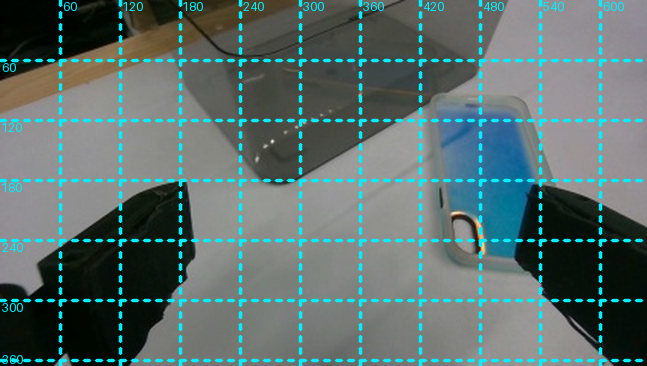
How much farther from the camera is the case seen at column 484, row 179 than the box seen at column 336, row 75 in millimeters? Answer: 41
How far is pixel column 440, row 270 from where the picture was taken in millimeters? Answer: 189
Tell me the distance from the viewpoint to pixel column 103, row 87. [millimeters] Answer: 299
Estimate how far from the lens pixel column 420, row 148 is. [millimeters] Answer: 245
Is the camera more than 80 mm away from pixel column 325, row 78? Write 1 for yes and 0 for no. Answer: 1
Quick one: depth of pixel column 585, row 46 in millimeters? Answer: 319
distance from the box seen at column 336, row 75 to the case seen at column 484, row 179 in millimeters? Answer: 124
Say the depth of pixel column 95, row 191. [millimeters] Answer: 229
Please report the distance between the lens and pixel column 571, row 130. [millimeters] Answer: 253
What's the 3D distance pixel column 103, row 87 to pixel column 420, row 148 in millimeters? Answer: 284
